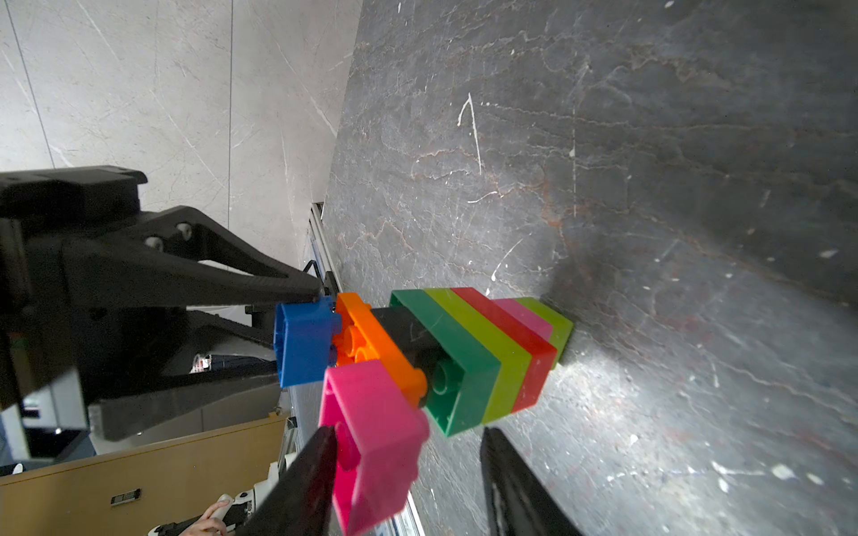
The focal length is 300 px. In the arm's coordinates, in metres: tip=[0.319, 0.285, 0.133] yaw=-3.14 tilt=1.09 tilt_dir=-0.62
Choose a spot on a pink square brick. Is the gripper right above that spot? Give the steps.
Pink square brick: pixel (382, 430)
Where the gripper would land: (608, 383)
Error right in the picture ≈ 0.008 m (as if seen from straight overhead; perspective puts the point's pixel left of the landing spot)
Error up in the picture ≈ 0.009 m (as if seen from straight overhead; perspective puts the point's pixel below the landing spot)
Picture right, in the arm's axes = (cos(yaw), sin(yaw)) = (cos(-3.14), sin(-3.14)) = (-1.000, -0.002)
Picture up, in the arm's axes = (-sin(yaw), cos(yaw)) = (0.002, -1.000)
Move = error right · picture right + error up · picture up = 0.008 · (-1.000, -0.002) + 0.009 · (0.002, -1.000) = (-0.008, -0.009) m
Goal = tip + move = (0.319, 0.285) + (-0.008, -0.009) = (0.311, 0.276) m
Length of the move = √((-0.008)² + (-0.009)²) = 0.012 m
Lined up (within 0.02 m)? 0.012 < 0.02, so yes
